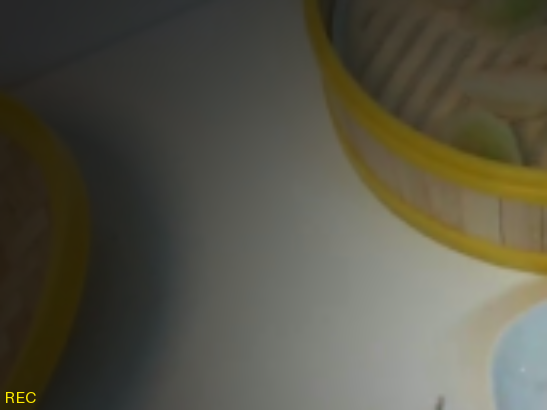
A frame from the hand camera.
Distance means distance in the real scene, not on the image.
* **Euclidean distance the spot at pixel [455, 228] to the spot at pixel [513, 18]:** 11.1cm.
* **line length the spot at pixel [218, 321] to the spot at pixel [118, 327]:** 4.7cm.
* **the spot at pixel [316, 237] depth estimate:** 48.2cm.
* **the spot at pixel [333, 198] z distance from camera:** 49.1cm.
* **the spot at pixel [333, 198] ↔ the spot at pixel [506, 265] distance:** 9.2cm.
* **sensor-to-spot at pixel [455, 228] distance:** 44.5cm.
